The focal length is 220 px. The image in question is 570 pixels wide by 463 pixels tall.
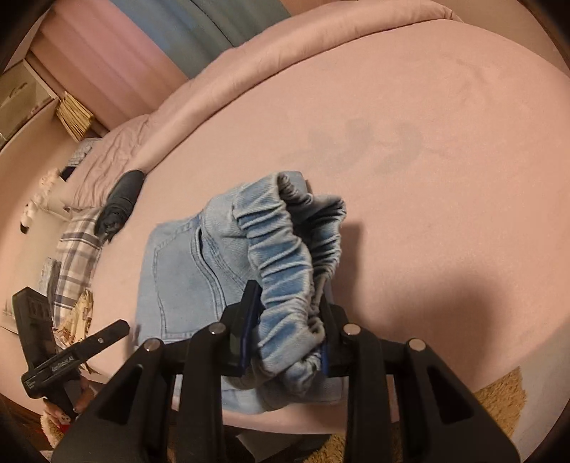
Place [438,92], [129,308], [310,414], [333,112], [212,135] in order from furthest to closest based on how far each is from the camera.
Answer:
[212,135], [129,308], [333,112], [438,92], [310,414]

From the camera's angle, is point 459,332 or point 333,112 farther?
point 333,112

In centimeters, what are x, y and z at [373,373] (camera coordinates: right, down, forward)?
(2.7, 4.3, 5.3)

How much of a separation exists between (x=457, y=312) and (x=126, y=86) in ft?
6.128

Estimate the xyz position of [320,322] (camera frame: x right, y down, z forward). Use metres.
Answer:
(0.014, 0.037, 0.085)

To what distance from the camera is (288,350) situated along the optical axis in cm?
7.6

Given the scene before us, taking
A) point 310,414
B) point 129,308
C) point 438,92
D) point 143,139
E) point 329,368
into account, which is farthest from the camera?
point 143,139

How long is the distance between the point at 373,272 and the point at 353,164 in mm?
102

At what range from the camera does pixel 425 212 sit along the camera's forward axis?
0.128m

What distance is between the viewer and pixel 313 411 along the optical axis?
10.2 centimetres

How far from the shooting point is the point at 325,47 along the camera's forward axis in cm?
41.3

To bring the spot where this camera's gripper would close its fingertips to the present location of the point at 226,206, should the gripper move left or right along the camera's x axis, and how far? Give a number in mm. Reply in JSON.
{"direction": "left", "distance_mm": 34}

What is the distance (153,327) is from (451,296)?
24.8 cm

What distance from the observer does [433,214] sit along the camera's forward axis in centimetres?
12.4

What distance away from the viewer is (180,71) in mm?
1013

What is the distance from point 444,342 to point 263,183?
128mm

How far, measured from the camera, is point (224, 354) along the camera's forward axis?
6.8cm

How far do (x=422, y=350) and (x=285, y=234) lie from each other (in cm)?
7.2

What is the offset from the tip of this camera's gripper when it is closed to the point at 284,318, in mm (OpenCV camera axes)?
(-2, -3, -46)

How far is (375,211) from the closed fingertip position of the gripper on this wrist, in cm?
8.6

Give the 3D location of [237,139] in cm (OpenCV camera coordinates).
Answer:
(-8.6, -17.0, 36.1)

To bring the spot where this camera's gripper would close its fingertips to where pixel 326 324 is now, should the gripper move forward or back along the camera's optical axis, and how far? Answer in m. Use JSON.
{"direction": "back", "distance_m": 0.046}

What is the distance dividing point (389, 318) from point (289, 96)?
0.390 meters

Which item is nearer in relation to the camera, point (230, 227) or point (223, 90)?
point (230, 227)

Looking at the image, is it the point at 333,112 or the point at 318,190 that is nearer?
the point at 318,190

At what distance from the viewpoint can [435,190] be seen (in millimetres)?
130

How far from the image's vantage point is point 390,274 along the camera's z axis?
124 mm
